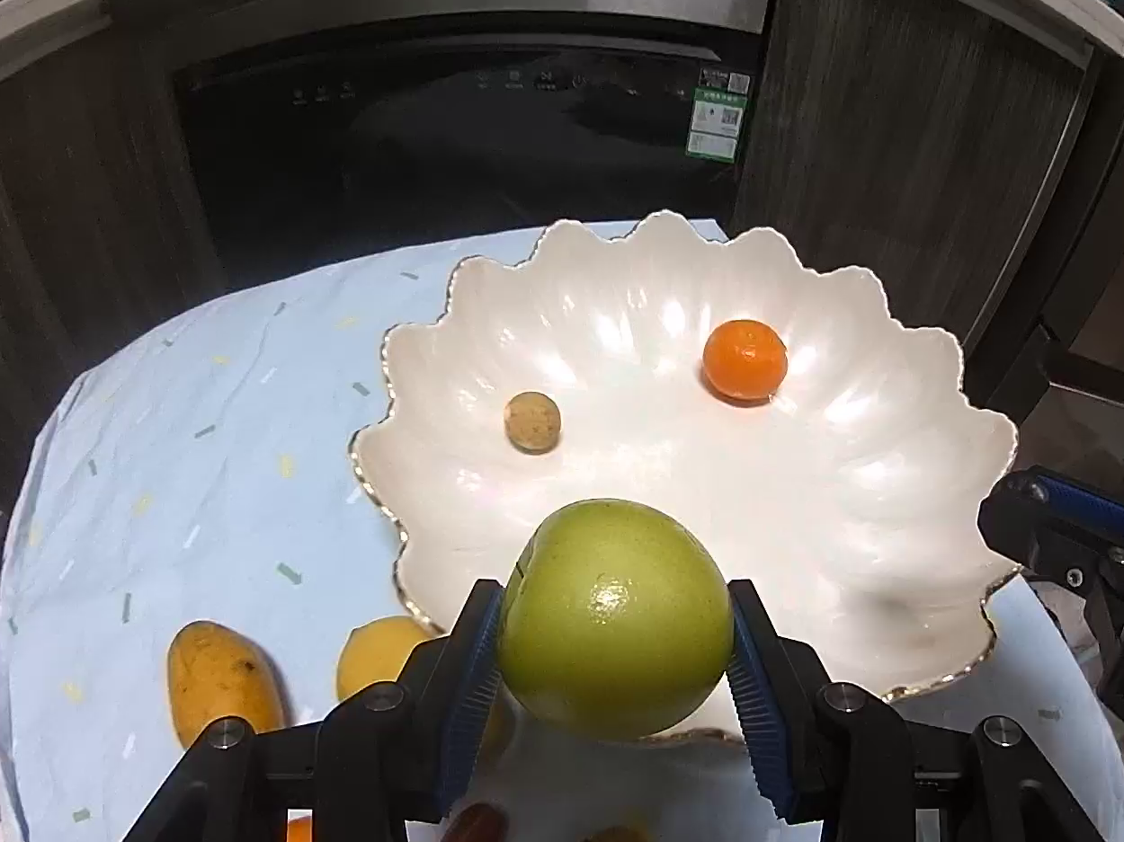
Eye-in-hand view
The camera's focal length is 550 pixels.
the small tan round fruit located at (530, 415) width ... 26 millimeters
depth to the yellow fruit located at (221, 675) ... 153 millimeters
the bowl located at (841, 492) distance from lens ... 259 millimeters
